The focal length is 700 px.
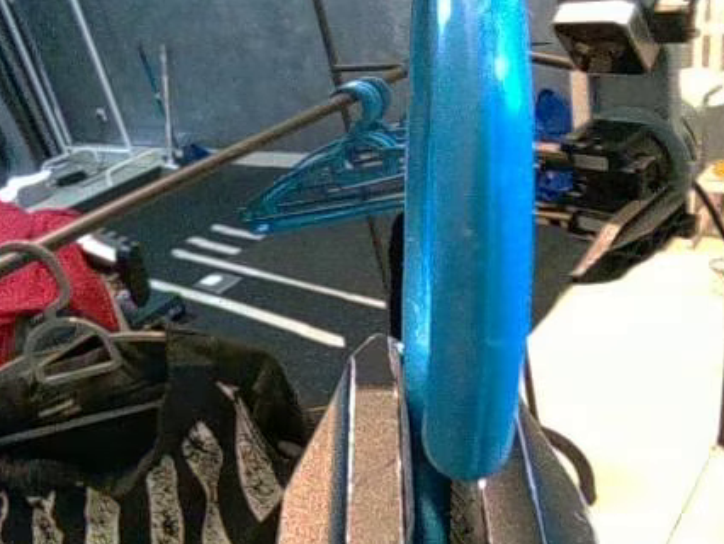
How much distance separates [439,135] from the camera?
6.5cm

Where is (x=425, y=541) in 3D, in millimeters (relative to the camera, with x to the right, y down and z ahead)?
(7, 28, 73)

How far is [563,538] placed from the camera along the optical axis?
0.069 meters

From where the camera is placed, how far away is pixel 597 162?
327 mm

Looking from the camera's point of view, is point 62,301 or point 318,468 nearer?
point 318,468

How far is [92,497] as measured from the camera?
614mm

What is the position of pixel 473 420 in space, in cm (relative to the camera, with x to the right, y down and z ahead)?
(1.1, 1.4, 6.5)

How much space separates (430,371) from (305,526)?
0.022 metres

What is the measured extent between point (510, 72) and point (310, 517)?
50mm

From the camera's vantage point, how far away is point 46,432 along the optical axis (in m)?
0.591

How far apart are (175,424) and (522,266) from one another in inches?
22.88

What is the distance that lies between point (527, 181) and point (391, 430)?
0.110 ft

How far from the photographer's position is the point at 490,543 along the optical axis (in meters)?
0.067

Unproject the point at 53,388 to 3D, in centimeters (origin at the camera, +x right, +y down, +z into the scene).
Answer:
(-26.4, 9.9, 58.9)

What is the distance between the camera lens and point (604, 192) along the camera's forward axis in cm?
33.2

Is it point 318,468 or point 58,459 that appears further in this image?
point 58,459

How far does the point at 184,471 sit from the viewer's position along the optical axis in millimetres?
617

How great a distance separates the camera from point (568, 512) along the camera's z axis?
72 mm

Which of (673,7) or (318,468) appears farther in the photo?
(673,7)

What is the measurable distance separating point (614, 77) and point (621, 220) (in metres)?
0.071

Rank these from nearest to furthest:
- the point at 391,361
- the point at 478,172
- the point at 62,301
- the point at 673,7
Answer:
1. the point at 478,172
2. the point at 391,361
3. the point at 673,7
4. the point at 62,301

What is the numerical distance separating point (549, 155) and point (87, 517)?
520 millimetres

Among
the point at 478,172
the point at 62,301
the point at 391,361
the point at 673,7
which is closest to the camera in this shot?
the point at 478,172
